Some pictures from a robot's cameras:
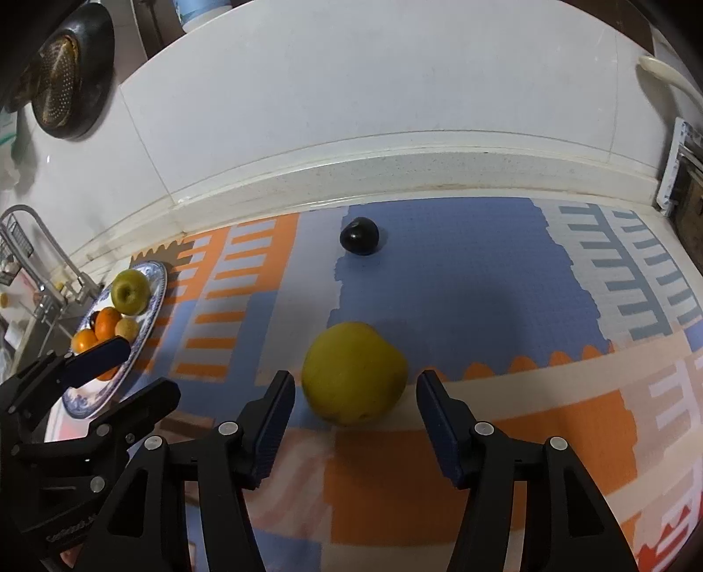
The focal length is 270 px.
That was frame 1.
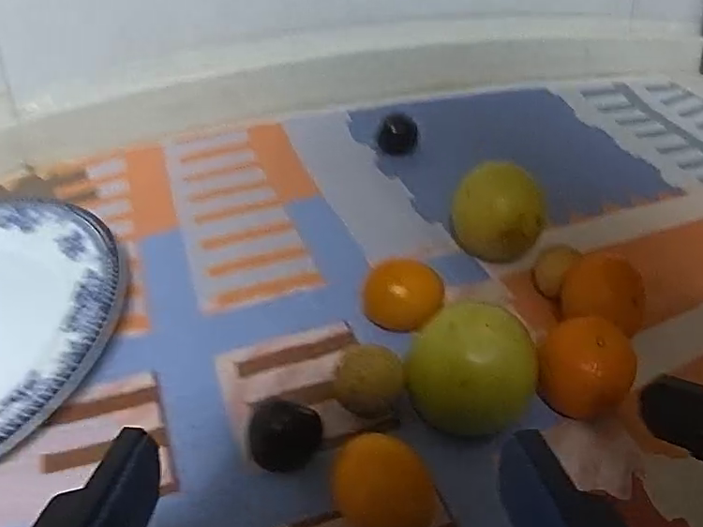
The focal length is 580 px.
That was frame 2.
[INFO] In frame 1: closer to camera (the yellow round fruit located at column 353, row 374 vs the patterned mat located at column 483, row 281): The yellow round fruit
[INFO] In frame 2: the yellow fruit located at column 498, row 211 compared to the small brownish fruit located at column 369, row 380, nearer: The small brownish fruit
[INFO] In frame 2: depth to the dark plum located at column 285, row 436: 19 centimetres
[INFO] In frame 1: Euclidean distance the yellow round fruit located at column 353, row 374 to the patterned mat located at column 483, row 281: 12 centimetres
